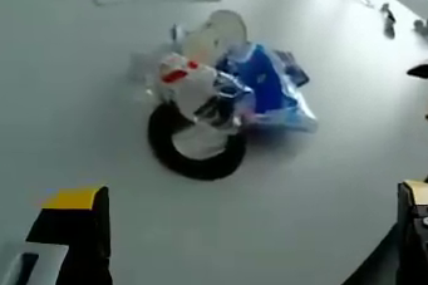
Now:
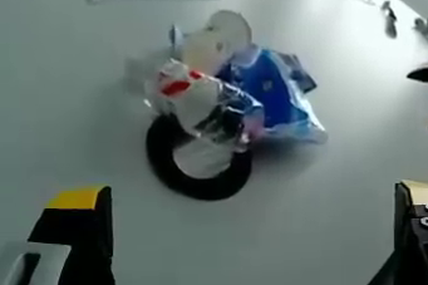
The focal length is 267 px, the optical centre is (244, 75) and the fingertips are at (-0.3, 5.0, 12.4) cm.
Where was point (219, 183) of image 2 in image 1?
[215, 164]
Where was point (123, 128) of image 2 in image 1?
[126, 117]
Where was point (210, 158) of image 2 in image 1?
[206, 141]
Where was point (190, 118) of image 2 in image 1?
[188, 105]
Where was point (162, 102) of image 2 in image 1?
[163, 91]
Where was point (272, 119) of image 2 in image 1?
[264, 106]
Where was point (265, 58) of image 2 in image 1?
[259, 53]
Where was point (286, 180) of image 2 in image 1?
[279, 163]
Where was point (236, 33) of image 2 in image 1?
[233, 31]
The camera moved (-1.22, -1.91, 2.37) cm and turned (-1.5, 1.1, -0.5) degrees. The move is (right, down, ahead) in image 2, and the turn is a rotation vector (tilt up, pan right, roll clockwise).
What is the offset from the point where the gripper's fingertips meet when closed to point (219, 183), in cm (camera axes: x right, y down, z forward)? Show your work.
Same point in image 1: (215, 164)
Lens distortion: too large to triangulate
Estimated depth ~ 24.6 cm
Right of the camera ~ -2.5 cm
Down from the camera ~ 10.6 cm
Offset = (right, down, depth) - fingertips = (-2.5, 10.6, 24.6) - (-0.3, 5.0, 12.4) = (-2.2, 5.6, 12.2) cm
If I closed now, would that point be between the fingertips? no
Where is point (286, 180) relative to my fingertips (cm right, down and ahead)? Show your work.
Same point in image 1: (279, 163)
Lens distortion: too large to triangulate
Estimated depth ~ 28.0 cm
Right of the camera ~ 4.7 cm
Down from the camera ~ 11.7 cm
Offset = (right, down, depth) - fingertips = (4.7, 11.7, 28.0) - (-0.3, 5.0, 12.4) = (5.0, 6.7, 15.6) cm
If I closed now, would that point be between the fingertips? no
